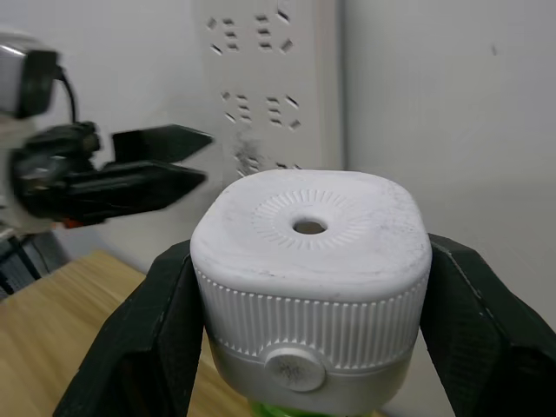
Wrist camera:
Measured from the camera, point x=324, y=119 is 19 cm away.
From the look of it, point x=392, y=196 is 10 cm from the camera.
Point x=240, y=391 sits 8 cm from the camera.
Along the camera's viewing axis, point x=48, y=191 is 20 cm out.
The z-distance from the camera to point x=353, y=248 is 7 cm.
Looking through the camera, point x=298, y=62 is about 18 cm away.
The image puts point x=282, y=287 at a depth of 7 cm.
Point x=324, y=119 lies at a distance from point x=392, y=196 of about 10 cm.
